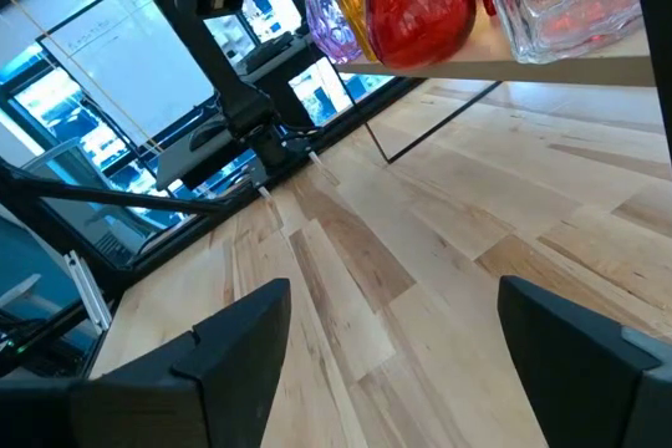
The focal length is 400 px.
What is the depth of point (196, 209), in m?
0.713
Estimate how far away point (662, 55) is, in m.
0.126
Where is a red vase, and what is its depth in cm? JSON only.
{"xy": [418, 29], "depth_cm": 23.6}
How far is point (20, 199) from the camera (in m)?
0.616
